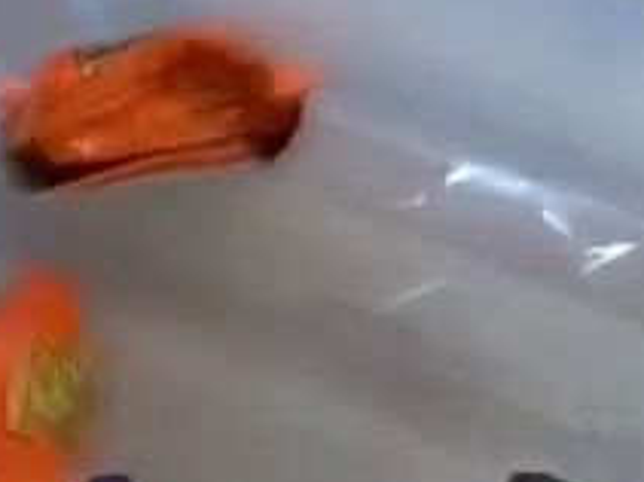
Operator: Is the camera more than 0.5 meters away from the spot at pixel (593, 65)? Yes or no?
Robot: No.
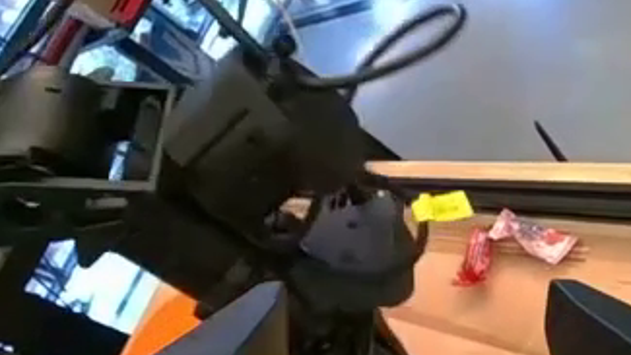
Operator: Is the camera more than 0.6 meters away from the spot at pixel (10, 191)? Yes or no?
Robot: No.
